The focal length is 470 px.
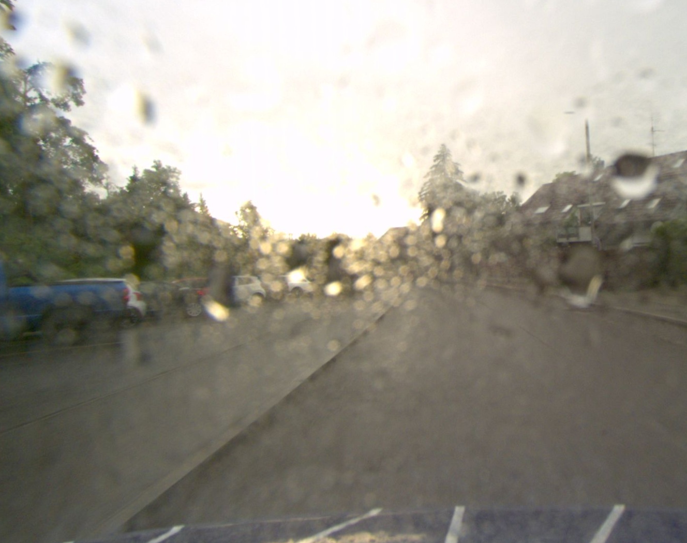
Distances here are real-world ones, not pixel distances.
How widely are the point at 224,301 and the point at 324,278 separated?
47.1 ft

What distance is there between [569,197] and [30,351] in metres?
32.4

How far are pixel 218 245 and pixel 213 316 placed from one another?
17.1 metres

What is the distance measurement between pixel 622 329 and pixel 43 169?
35159 mm

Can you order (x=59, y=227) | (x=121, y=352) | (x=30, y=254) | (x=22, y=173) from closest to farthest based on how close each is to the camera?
(x=121, y=352)
(x=30, y=254)
(x=59, y=227)
(x=22, y=173)

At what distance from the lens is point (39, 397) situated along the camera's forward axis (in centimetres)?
789

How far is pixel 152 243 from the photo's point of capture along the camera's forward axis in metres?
37.5

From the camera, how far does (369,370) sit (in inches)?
318

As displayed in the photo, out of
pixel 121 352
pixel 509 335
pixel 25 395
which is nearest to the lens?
pixel 25 395

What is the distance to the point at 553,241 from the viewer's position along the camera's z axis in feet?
100

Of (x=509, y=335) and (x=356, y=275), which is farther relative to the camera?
(x=356, y=275)

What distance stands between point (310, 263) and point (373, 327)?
2285 centimetres

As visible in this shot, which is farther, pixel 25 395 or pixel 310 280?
pixel 310 280

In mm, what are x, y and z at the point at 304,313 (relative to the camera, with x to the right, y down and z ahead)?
(-1219, 1628, 19175)

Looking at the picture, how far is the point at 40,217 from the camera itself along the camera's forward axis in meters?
36.0

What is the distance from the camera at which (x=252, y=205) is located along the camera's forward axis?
35157mm

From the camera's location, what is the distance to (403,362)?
839 cm

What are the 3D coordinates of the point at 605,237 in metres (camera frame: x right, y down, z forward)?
(17.25, -2.25, 27.93)

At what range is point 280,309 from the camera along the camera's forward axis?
21842 mm

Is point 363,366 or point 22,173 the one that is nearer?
point 363,366

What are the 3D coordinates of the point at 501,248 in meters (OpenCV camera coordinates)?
(12.73, -1.82, 35.94)

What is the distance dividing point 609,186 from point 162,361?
30466 mm

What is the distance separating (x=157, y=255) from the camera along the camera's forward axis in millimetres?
37564
